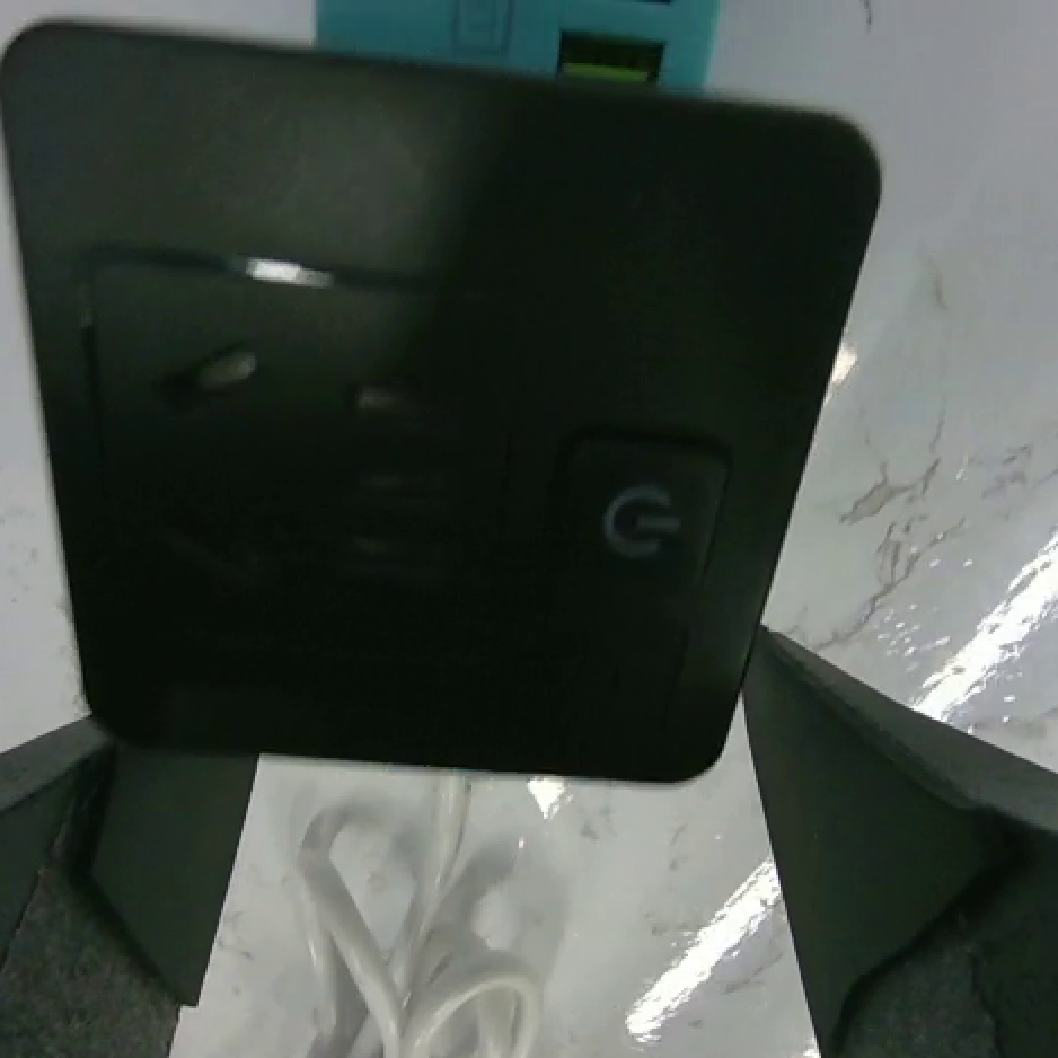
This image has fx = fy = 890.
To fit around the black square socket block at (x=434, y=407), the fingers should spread 5.8 cm.
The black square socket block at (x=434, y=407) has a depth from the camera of 6.6 cm.
